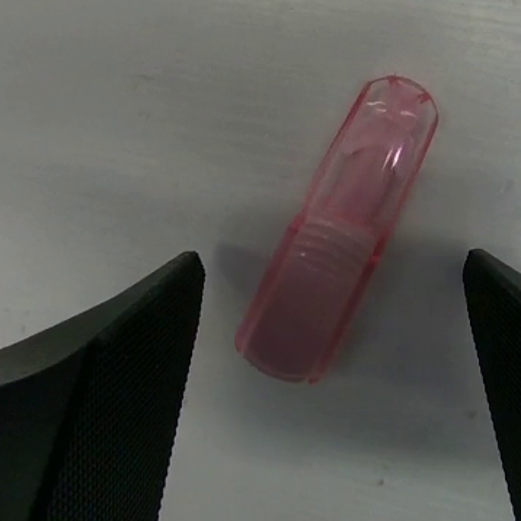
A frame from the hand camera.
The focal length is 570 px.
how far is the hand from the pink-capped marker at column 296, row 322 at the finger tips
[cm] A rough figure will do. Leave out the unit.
2
